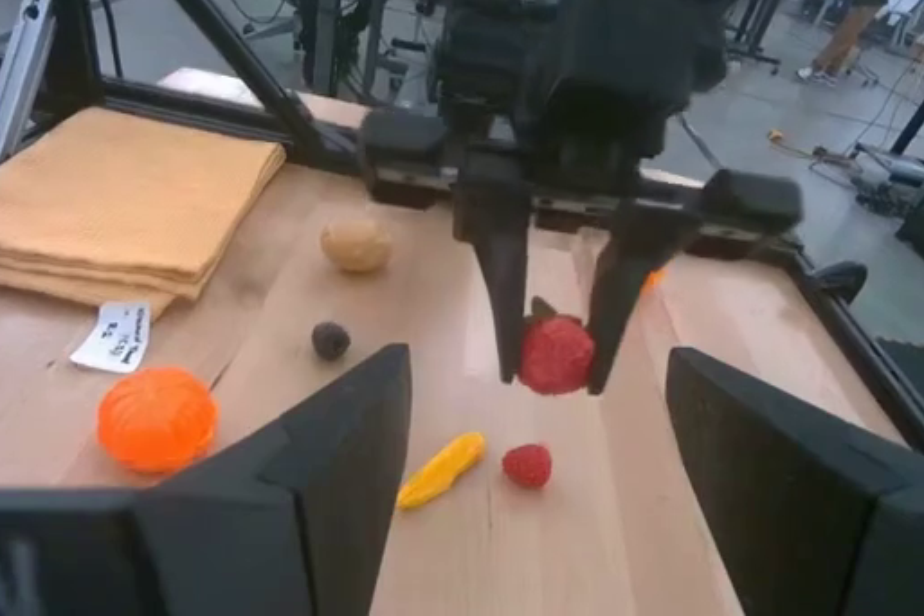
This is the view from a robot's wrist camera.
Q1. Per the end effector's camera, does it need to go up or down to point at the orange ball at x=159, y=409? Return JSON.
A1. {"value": "down"}

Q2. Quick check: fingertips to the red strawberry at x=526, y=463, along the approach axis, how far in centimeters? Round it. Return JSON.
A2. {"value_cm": 17}

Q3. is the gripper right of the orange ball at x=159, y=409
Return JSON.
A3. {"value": true}

